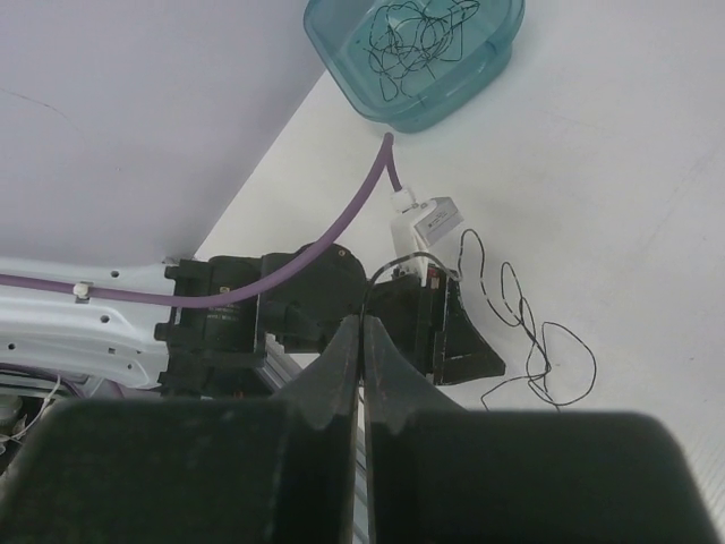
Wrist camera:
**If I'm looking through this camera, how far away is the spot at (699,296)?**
Roughly 40.5 centimeters.

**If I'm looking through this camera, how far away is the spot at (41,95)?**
Roughly 57.9 centimeters.

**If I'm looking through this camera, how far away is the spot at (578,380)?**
Roughly 43.0 centimeters.

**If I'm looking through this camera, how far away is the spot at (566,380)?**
Roughly 43.5 centimeters.

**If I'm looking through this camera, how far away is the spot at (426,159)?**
Roughly 61.1 centimeters.

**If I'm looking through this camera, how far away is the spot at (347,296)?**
Roughly 30.0 centimeters.

